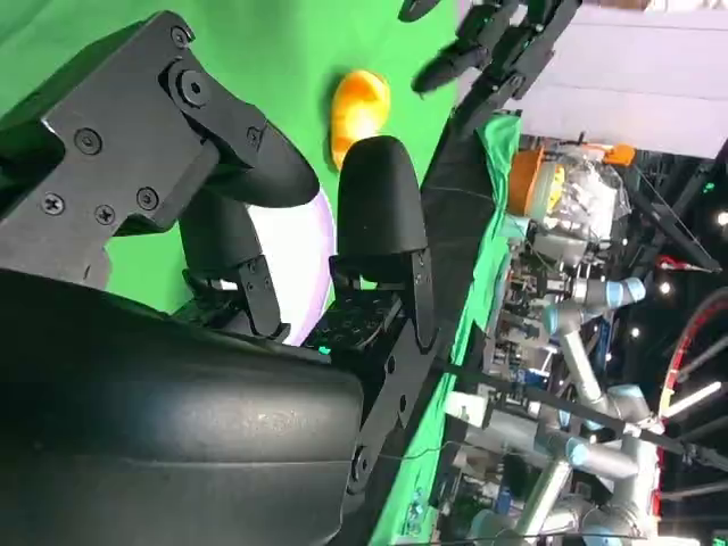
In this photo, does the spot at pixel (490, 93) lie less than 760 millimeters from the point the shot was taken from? Yes
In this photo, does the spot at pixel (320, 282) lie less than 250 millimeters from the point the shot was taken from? No
